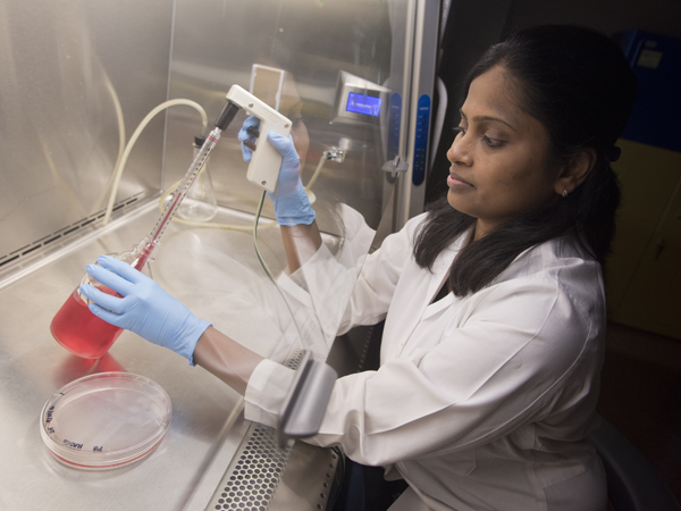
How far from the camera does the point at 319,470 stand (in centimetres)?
74

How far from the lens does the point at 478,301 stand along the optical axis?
88 centimetres

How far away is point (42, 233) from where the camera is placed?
3.59ft

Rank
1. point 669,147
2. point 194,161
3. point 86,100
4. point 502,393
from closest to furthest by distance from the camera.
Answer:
point 502,393
point 194,161
point 86,100
point 669,147

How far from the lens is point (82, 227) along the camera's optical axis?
3.99ft

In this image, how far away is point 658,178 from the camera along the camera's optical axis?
2.90 metres

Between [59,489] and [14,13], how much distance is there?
0.87 m

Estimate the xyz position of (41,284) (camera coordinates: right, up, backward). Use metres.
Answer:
(-0.68, -0.07, -1.01)

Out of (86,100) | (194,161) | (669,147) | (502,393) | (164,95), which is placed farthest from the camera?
(669,147)

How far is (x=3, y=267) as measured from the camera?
1000 millimetres

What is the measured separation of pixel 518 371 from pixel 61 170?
3.67 feet

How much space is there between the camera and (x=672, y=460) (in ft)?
7.48

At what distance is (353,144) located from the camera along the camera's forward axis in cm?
110

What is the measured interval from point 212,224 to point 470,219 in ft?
2.19

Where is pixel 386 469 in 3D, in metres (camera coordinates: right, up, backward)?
(0.11, -0.51, -1.07)

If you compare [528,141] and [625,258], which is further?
[625,258]

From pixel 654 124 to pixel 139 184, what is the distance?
2.98 metres

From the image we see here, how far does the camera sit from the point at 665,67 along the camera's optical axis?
2.57m

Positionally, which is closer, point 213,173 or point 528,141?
point 528,141

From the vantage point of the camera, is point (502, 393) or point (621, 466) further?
point (621, 466)

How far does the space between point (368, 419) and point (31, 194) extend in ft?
2.93

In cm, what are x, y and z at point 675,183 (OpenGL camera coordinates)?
(217, 47, -290)

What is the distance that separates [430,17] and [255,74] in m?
0.90
